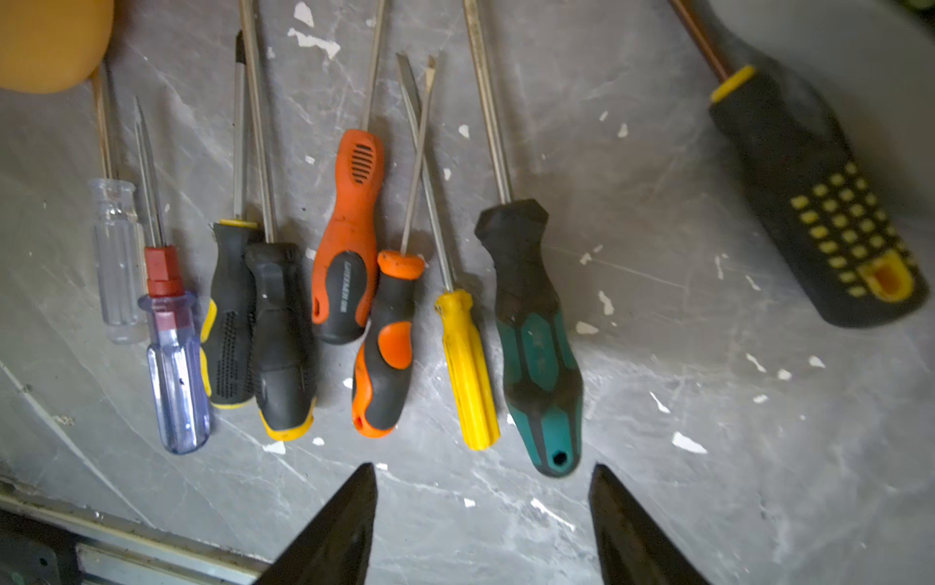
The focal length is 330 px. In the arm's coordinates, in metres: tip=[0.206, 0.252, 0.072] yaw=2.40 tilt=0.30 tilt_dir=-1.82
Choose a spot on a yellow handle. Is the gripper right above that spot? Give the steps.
Yellow handle: at (468, 365)
Where the gripper would land: (491, 379)
Error right in the picture: about -0.011 m
Error up in the picture: about 0.008 m
Picture right, in the arm's axes = (cos(yaw), sin(yaw)) = (cos(2.40), sin(2.40)) = (-0.737, 0.675)
Picture up, in the arm's axes = (-sin(yaw), cos(yaw)) = (-0.675, -0.737)
Move = error right * picture right + error up * picture up = -0.011 * (-0.737, 0.675) + 0.008 * (-0.675, -0.737) = (0.003, -0.013) m
Target = tip + move = (0.206, 0.252) + (0.003, -0.013) = (0.209, 0.239) m
Length of the move = sqrt(0.003^2 + (-0.013)^2) = 0.013 m
Lined up (within 0.02 m)? 0.013 < 0.02, so yes
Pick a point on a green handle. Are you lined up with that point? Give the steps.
Green handle: at (538, 365)
Where the gripper would land: (491, 379)
Error right in the picture: about 0.020 m
Error up in the picture: about 0.017 m
Picture right, in the arm's axes = (cos(yaw), sin(yaw)) = (cos(2.40), sin(2.40)) = (-0.737, 0.675)
Picture up, in the arm's axes = (-sin(yaw), cos(yaw)) = (-0.675, -0.737)
Move = error right * picture right + error up * picture up = 0.020 * (-0.737, 0.675) + 0.017 * (-0.675, -0.737) = (-0.026, 0.001) m
Target = tip + move = (0.206, 0.252) + (-0.026, 0.001) = (0.180, 0.253) m
Length of the move = sqrt((-0.026)^2 + 0.001^2) = 0.026 m
Lined up (within 0.02 m)? 0.026 >= 0.02, so no
